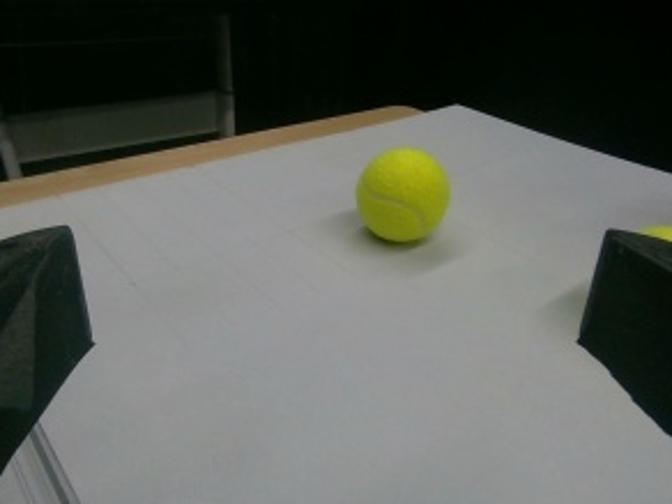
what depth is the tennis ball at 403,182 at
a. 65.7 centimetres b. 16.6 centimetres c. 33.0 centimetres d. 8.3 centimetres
c.
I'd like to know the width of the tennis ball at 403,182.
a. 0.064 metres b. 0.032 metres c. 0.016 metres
a.
